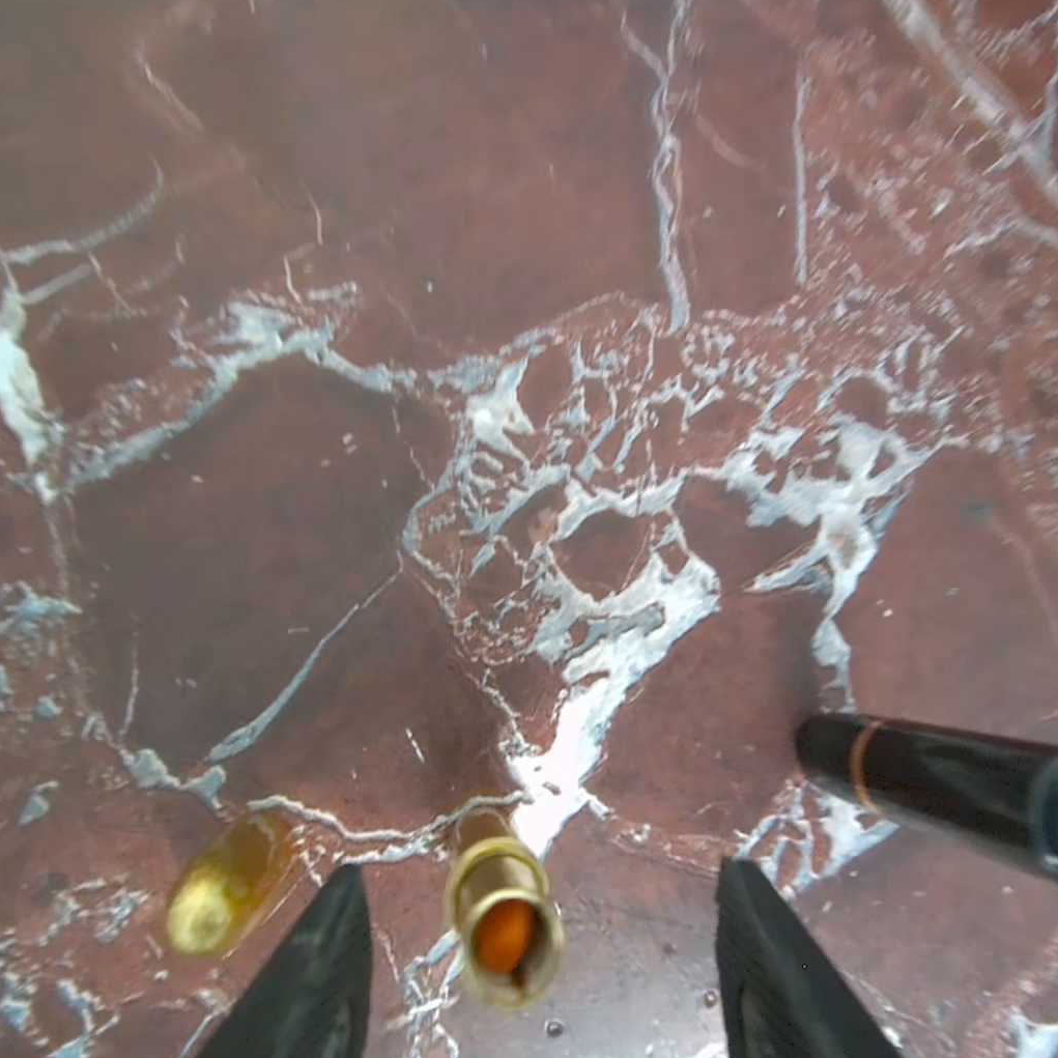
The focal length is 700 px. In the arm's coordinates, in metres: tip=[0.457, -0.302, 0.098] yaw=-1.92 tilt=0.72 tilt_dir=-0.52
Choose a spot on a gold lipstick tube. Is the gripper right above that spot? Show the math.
Gold lipstick tube: at (503, 928)
Spot straight below the gripper: (496, 797)
Offset right in the image ≈ -0.003 m
Offset up in the image ≈ -0.012 m
Image right, in the arm's axes = (cos(yaw), sin(yaw)) = (cos(-1.92), sin(-1.92)) = (-0.342, -0.940)
Image up, in the arm's axes = (-sin(yaw), cos(yaw)) = (0.940, -0.342)
Move = offset right × image right + offset up × image up = -0.003 × (-0.342, -0.940) + (-0.012) × (0.940, -0.342) = (-0.010, 0.007) m
Goal = tip + move = (0.457, -0.302) + (-0.010, 0.007) = (0.447, -0.295) m
Length of the move = √((-0.010)² + 0.007²) = 0.012 m
Lined up (within 0.02 m)? 0.012 < 0.02, so yes
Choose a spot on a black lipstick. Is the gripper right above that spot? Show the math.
Black lipstick: at (971, 804)
Spot straight below the gripper: (496, 797)
Offset right in the image ≈ 0.077 m
Offset up in the image ≈ 0.007 m
Image right, in the arm's axes = (cos(yaw), sin(yaw)) = (cos(-1.92), sin(-1.92)) = (-0.342, -0.940)
Image up, in the arm's axes = (-sin(yaw), cos(yaw)) = (0.940, -0.342)
Move = offset right × image right + offset up × image up = 0.077 × (-0.342, -0.940) + 0.007 × (0.940, -0.342) = (-0.020, -0.075) m
Goal = tip + move = (0.457, -0.302) + (-0.020, -0.075) = (0.437, -0.377) m
Length of the move = √((-0.020)² + (-0.075)²) = 0.078 m
Lined up (within 0.02 m)? 0.078 ≥ 0.02, so no
